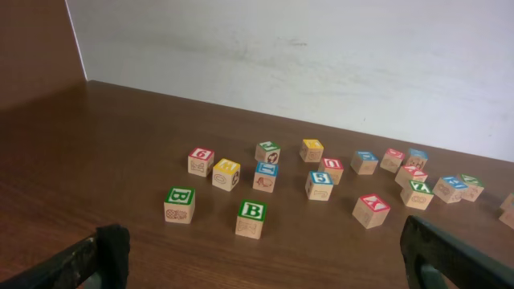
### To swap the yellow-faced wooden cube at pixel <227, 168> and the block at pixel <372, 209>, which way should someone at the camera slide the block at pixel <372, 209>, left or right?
left

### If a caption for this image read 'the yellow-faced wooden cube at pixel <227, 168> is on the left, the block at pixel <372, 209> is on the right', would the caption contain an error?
no

